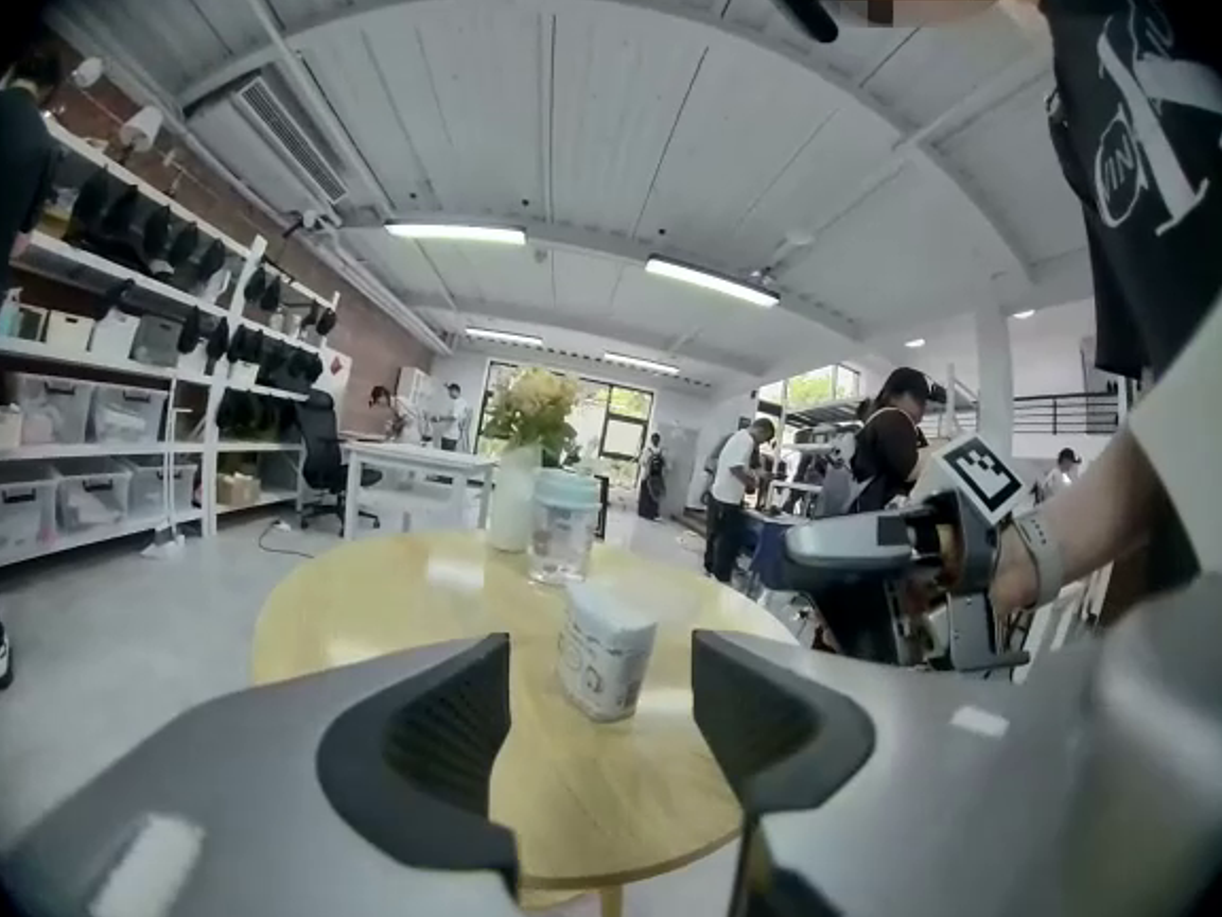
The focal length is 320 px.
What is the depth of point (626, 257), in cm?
251.6
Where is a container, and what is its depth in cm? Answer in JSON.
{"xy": [565, 499], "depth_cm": 40.9}
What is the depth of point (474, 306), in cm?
412.7
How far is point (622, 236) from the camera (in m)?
2.496
